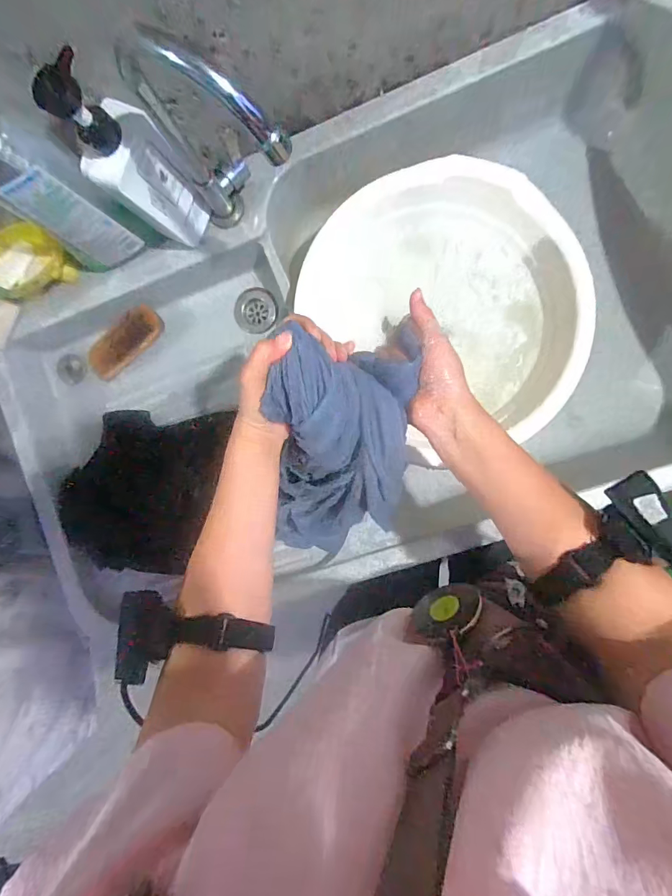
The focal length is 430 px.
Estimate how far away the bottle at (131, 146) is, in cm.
45.9
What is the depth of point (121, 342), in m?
0.64
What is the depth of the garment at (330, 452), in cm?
44.0
